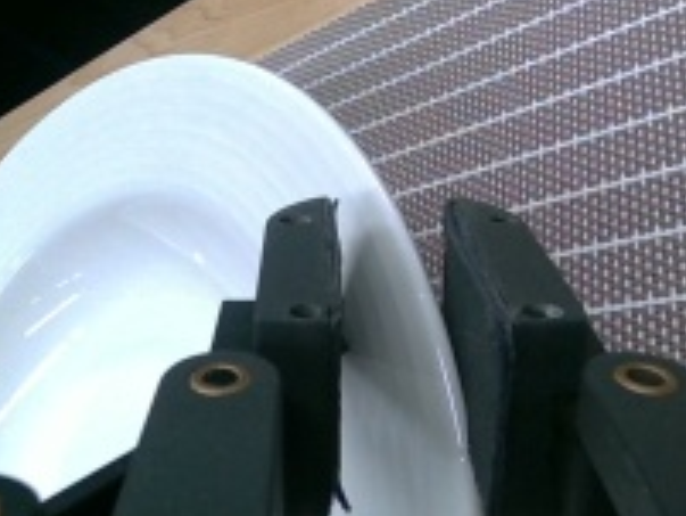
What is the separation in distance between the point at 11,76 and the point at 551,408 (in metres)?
1.323

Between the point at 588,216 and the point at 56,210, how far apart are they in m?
0.129

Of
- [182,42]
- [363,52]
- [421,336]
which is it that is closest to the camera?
[421,336]

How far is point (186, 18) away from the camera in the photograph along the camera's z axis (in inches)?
12.55

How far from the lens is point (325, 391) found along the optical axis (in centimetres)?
7.5

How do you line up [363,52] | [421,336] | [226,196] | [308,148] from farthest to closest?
[363,52]
[226,196]
[308,148]
[421,336]

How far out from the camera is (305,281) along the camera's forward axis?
0.080 m

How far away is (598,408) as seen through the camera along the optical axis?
6.7 centimetres

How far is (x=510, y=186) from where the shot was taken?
0.525ft

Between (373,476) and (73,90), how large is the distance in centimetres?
33.9

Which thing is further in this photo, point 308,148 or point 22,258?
point 22,258

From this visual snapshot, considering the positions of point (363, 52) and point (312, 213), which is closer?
point (312, 213)

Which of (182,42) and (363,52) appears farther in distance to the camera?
(182,42)

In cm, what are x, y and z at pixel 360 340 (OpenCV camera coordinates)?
(0.2, 1.0, 9.1)

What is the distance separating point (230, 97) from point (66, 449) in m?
0.105

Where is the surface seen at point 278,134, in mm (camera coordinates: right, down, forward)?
(-10, -20, 118)

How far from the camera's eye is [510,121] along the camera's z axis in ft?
0.550

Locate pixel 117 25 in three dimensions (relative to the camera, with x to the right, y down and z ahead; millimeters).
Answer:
(-398, -410, 1281)

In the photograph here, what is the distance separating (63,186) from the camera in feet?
0.613

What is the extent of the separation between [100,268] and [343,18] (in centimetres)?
11.0

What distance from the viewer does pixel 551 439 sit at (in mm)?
76

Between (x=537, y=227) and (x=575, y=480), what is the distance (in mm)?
85

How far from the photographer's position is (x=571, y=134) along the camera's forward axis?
15.4 cm
